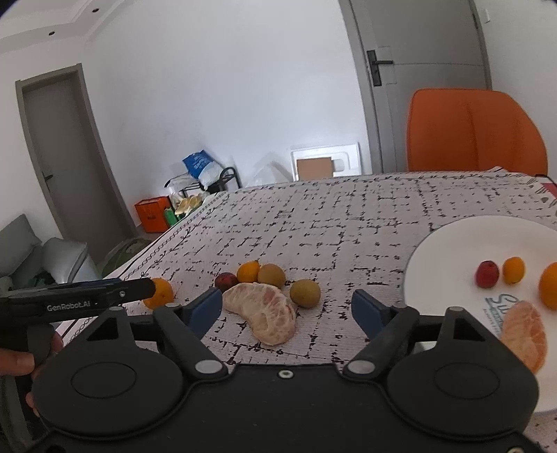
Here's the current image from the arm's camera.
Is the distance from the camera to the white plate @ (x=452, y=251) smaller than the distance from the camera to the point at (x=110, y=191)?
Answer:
yep
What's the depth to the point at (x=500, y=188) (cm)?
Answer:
Maybe 30.5cm.
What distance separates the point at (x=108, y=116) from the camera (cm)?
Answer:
That's 201.8cm.
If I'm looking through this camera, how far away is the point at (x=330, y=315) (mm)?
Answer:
212mm, roughly.
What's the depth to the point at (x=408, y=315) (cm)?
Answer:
It's about 8.2cm away.
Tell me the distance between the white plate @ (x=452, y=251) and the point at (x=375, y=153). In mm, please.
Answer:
Roughly 1514mm.
